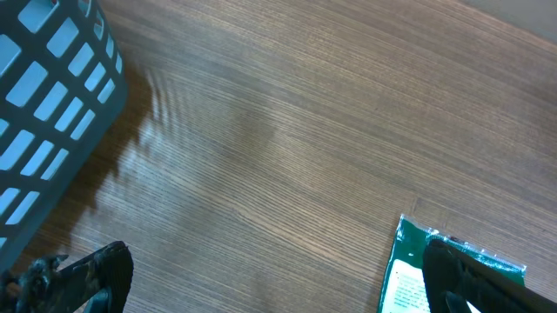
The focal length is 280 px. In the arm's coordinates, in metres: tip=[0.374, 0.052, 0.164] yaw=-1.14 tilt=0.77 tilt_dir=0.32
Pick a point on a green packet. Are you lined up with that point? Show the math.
Green packet: at (403, 299)
Spot straight below the gripper: (258, 249)
Offset right in the image ≈ 0.133 m
Offset up in the image ≈ -0.044 m
Image right, in the arm's axes = (cos(yaw), sin(yaw)) = (cos(-1.14), sin(-1.14)) = (0.418, -0.909)
Image up, in the arm's axes = (-sin(yaw), cos(yaw)) = (0.909, 0.418)
Move = offset right × image right + offset up × image up = 0.133 × (0.418, -0.909) + (-0.044) × (0.909, 0.418) = (0.016, -0.139) m
Target = tip + move = (0.374, 0.052) + (0.016, -0.139) = (0.390, -0.087) m
Length of the move = √(0.016² + (-0.139)²) = 0.140 m
Lined up (within 0.02 m)? 0.140 ≥ 0.02, so no
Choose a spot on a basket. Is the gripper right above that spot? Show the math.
Basket: at (63, 83)
Spot straight below the gripper: (258, 249)
Offset right in the image ≈ -0.135 m
Offset up in the image ≈ 0.105 m
Image right, in the arm's axes = (cos(yaw), sin(yaw)) = (cos(-1.14), sin(-1.14)) = (0.418, -0.909)
Image up, in the arm's axes = (-sin(yaw), cos(yaw)) = (0.909, 0.418)
Move = offset right × image right + offset up × image up = -0.135 × (0.418, -0.909) + 0.105 × (0.909, 0.418) = (0.039, 0.167) m
Target = tip + move = (0.374, 0.052) + (0.039, 0.167) = (0.413, 0.219) m
Length of the move = √(0.039² + 0.167²) = 0.171 m
Lined up (within 0.02 m)? 0.171 ≥ 0.02, so no
